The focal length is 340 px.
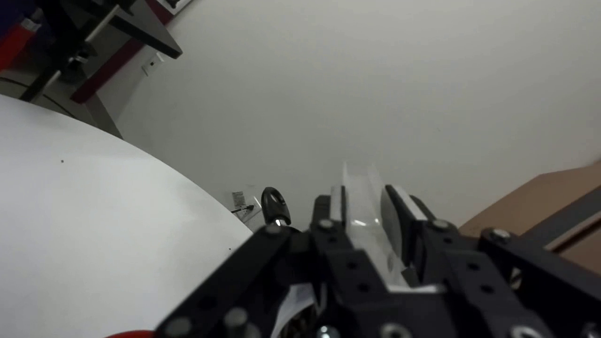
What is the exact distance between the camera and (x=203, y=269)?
1.406 ft

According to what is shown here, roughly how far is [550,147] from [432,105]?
504 millimetres

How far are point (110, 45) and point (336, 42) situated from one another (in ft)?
3.50

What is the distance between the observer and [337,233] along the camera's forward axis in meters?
0.12

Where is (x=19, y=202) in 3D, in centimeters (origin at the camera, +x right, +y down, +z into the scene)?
(-23.3, 2.7, 28.7)

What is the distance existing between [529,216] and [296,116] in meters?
0.98

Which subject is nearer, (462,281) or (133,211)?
(462,281)

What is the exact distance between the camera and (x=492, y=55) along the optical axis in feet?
4.54

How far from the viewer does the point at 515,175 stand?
146.0 cm

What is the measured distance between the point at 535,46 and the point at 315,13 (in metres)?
0.88

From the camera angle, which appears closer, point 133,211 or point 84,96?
point 133,211

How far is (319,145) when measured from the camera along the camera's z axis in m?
1.57

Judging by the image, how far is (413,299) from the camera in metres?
0.09

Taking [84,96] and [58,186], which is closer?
[58,186]

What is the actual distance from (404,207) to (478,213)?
1564mm

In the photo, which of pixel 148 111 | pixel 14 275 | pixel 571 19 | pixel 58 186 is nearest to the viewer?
pixel 14 275

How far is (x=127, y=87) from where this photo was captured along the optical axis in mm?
1679

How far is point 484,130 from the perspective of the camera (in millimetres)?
1444

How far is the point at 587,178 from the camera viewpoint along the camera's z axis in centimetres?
121.2

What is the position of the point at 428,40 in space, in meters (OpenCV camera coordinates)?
(0.527, -0.530, 1.411)

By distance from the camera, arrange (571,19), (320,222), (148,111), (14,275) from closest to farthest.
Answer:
(320,222), (14,275), (571,19), (148,111)

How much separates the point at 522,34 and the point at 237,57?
1.17 m

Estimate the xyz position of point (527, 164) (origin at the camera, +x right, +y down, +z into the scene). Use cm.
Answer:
(95.5, -2.1, 144.3)
